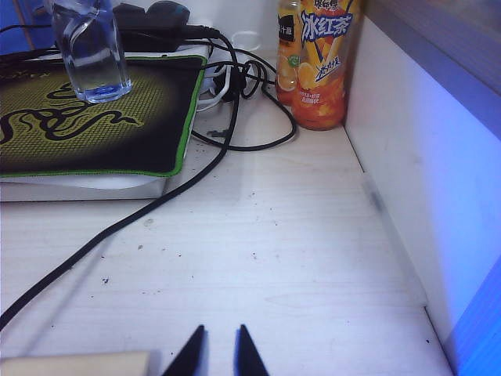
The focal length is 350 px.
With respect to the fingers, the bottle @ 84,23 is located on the left.
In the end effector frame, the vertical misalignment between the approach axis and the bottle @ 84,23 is 4 centimetres up.
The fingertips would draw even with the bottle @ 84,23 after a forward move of 28 centimetres.
